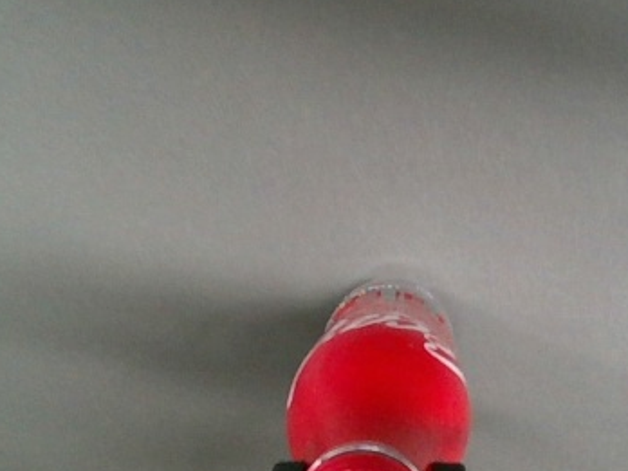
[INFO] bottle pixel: column 378, row 390
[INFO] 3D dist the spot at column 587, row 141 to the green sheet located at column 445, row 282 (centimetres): Can't see any green sheet.
